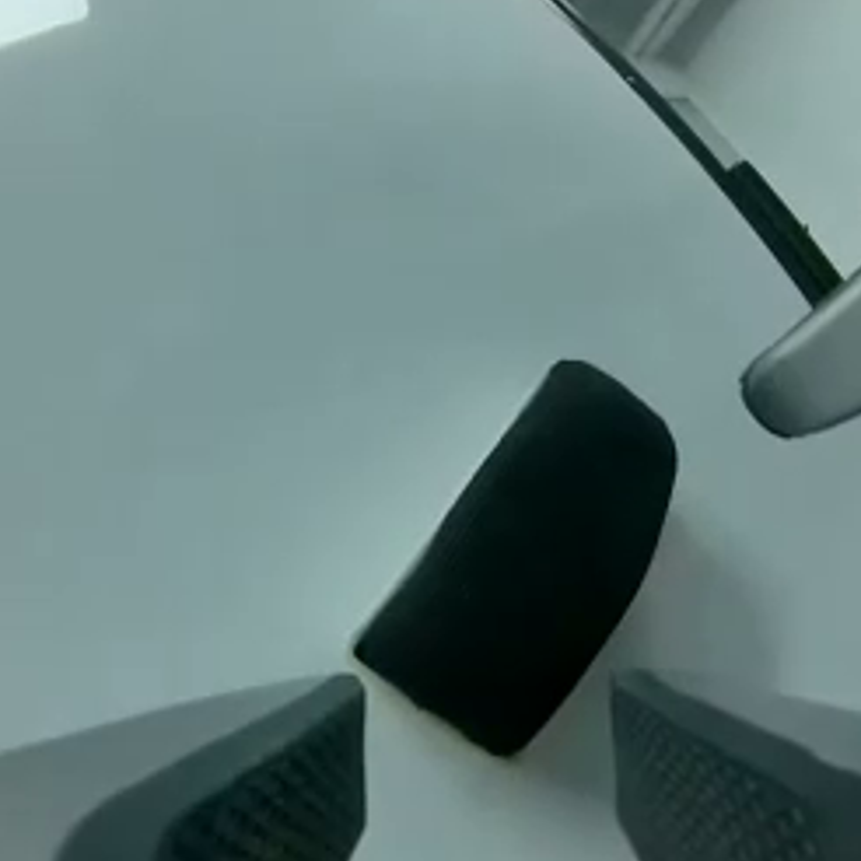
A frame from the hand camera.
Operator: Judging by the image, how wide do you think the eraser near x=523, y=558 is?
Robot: roughly 5.2 cm
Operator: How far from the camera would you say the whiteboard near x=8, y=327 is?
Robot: roughly 12.8 cm
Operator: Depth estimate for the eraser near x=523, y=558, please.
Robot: roughly 12.8 cm
